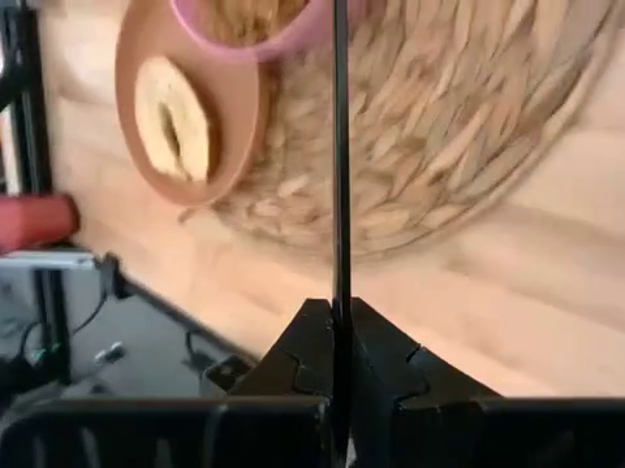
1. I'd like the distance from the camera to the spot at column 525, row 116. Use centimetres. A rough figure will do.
21 centimetres, roughly.
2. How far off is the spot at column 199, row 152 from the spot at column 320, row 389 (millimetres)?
Best guess: 289 millimetres.
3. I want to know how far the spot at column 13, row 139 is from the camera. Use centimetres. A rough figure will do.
It's 59 centimetres away.
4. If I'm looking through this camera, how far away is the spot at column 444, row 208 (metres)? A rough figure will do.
About 0.24 metres from the camera.
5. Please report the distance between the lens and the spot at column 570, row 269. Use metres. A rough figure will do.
I'd say 0.21 metres.
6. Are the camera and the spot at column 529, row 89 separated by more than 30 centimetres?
No
